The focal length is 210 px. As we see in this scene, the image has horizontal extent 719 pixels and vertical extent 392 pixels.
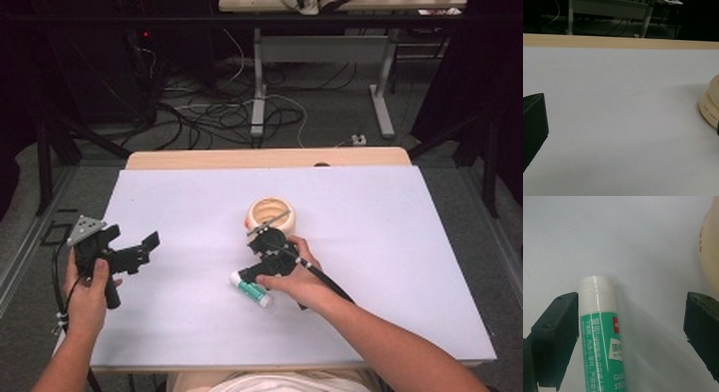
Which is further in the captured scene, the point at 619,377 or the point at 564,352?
the point at 619,377

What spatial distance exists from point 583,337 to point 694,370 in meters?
0.076

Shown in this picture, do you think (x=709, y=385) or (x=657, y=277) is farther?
(x=657, y=277)

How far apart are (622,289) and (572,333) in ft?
0.257

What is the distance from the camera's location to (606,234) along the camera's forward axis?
0.558 feet

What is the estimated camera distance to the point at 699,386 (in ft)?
0.435

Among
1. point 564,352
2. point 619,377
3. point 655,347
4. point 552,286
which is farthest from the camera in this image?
point 552,286

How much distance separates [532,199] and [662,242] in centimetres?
13.1

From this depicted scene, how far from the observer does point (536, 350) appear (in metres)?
0.066

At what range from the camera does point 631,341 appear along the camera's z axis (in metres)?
0.146

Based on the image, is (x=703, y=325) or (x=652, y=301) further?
(x=652, y=301)

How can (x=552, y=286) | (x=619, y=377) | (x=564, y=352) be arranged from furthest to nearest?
(x=552, y=286) > (x=619, y=377) > (x=564, y=352)

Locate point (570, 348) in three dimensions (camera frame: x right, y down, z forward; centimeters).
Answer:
(-2.0, 2.1, 8.0)

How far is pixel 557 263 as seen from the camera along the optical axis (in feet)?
0.560

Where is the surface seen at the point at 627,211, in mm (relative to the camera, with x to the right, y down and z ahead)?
(5, -69, 172)

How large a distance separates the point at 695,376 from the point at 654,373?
27mm

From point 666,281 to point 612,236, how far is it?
5.7 centimetres

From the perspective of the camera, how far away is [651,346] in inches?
5.63

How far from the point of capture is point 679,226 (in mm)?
161

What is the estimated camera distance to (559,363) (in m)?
0.068

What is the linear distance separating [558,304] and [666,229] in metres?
0.113

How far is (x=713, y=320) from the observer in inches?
3.04

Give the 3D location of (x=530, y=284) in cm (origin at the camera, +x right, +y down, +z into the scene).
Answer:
(-7.6, -0.8, 17.0)
